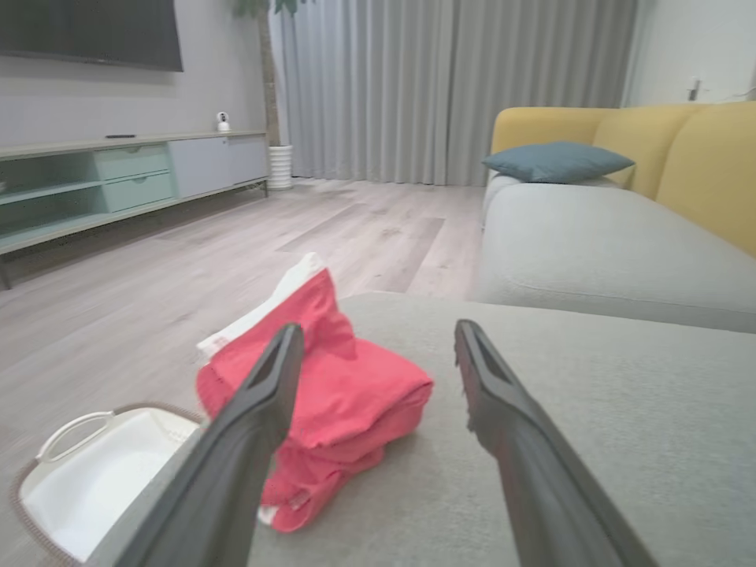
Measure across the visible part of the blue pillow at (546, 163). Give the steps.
Actual size: about 65.2 cm
Endpoints: (483, 163), (634, 163)
Apparent size = 634 - 483 = 151 px
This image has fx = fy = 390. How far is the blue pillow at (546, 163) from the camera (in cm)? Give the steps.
Distance from the camera = focal length * actual size / apparent size = 390 * 65.2 / 151 = 168.4 cm
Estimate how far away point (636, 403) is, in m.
0.321
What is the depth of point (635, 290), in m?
0.635
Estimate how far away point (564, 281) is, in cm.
67.0
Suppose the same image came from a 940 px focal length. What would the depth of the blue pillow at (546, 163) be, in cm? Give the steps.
Distance from the camera = focal length * actual size / apparent size = 940 * 65.2 / 151 = 405.9 cm
